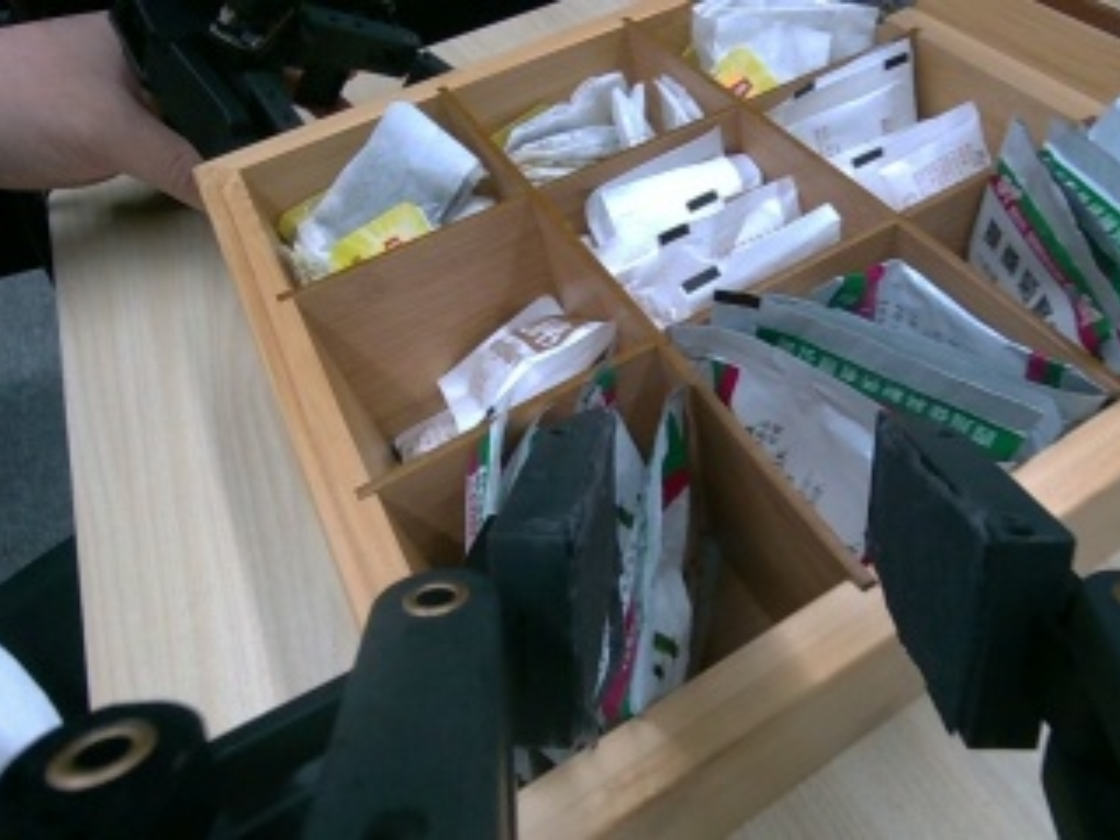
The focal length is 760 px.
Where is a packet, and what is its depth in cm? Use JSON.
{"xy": [887, 295], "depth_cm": 18.5}
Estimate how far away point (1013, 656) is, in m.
0.072
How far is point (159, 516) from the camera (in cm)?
24.2
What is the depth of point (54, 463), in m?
1.063
